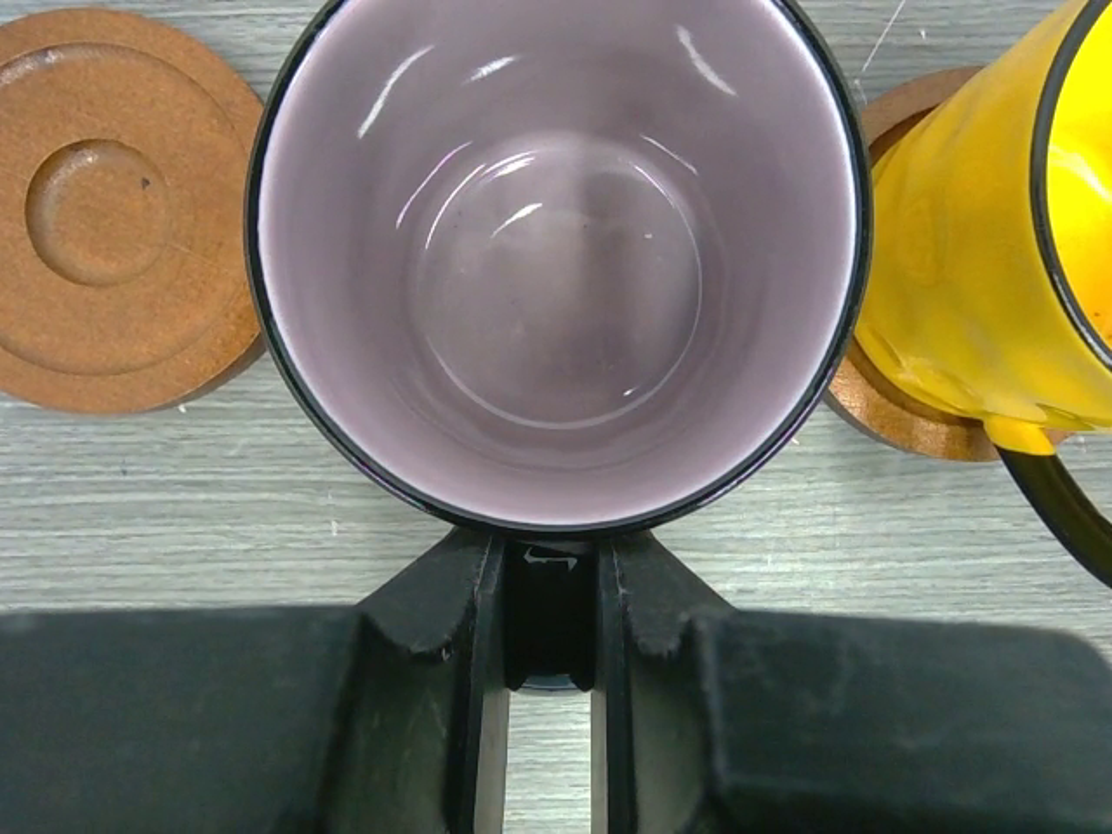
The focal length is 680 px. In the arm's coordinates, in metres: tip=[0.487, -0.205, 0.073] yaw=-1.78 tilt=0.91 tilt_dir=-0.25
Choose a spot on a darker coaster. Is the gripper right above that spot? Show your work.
Darker coaster: at (129, 125)
Spot straight below the gripper: (546, 497)
Gap right in the image ~ -0.114 m
Gap up in the image ~ 0.098 m
Image right, in the arm's axes = (cos(yaw), sin(yaw)) = (cos(-1.78), sin(-1.78)) = (-0.208, -0.978)
Image up, in the arm's axes = (-sin(yaw), cos(yaw)) = (0.978, -0.208)
Move = gap right * image right + gap up * image up = -0.114 * (-0.208, -0.978) + 0.098 * (0.978, -0.208) = (0.120, 0.091) m
Target = tip + move = (0.487, -0.205) + (0.120, 0.091) = (0.607, -0.114) m
Distance to move = sqrt(0.120**2 + 0.091**2) = 0.151 m
Lined up (within 0.02 m)? 0.151 >= 0.02, so no
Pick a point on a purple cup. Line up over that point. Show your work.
Purple cup: at (558, 235)
Spot straight below the gripper: (546, 497)
Gap right in the image ~ 0.002 m
Gap up in the image ~ 0.056 m
Image right, in the arm's axes = (cos(yaw), sin(yaw)) = (cos(-1.78), sin(-1.78)) = (-0.208, -0.978)
Image up, in the arm's axes = (-sin(yaw), cos(yaw)) = (0.978, -0.208)
Move = gap right * image right + gap up * image up = 0.002 * (-0.208, -0.978) + 0.056 * (0.978, -0.208) = (0.054, -0.014) m
Target = tip + move = (0.487, -0.205) + (0.054, -0.014) = (0.541, -0.219) m
Distance to move = sqrt(0.054**2 + (-0.014)**2) = 0.056 m
Lined up before moving (within 0.02 m)? 0.056 >= 0.02, so no
